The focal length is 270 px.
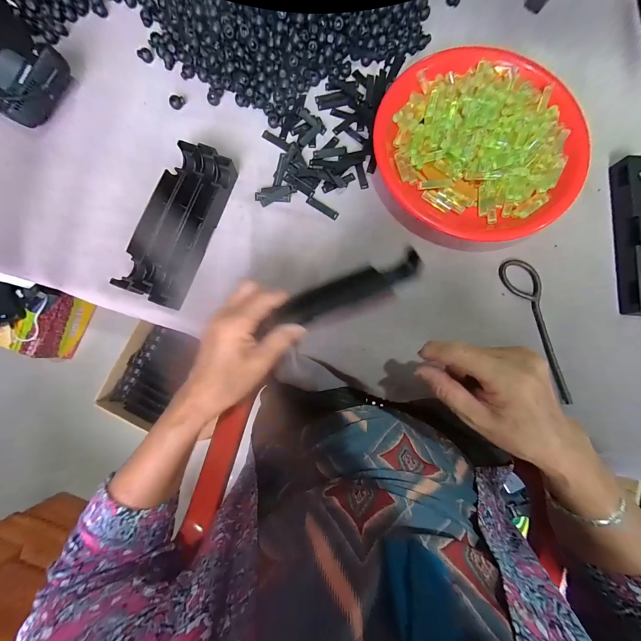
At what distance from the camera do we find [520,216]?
336mm

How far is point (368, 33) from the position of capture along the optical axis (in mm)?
364

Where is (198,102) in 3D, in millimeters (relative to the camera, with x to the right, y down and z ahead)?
(-171, -306, 378)

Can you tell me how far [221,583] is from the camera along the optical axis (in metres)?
0.207

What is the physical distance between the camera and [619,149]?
0.361 m

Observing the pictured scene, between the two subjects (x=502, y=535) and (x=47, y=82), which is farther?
(x=47, y=82)

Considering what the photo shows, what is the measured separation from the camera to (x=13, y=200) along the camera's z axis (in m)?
0.358

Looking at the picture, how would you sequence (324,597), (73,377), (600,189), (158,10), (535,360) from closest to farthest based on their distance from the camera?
1. (324,597)
2. (535,360)
3. (600,189)
4. (158,10)
5. (73,377)

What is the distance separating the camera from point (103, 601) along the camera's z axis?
0.670ft

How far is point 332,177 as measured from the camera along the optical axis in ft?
1.166

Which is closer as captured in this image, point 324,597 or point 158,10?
point 324,597

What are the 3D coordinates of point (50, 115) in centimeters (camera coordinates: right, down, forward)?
(-37.0, -28.2, 36.9)

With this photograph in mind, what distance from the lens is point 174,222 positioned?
1.076 ft

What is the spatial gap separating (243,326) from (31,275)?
0.331 m

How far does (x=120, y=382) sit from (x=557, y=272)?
0.914 meters

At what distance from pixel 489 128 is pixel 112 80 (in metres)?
0.523

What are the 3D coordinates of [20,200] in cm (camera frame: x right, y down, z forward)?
(-39.7, -15.9, 35.7)

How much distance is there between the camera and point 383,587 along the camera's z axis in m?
0.180

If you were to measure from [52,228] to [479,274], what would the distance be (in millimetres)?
557

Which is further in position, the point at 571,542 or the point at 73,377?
the point at 73,377

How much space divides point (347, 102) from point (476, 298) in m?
0.319

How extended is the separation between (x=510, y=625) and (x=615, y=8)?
28.79 inches

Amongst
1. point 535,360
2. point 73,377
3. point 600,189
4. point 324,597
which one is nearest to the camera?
point 324,597
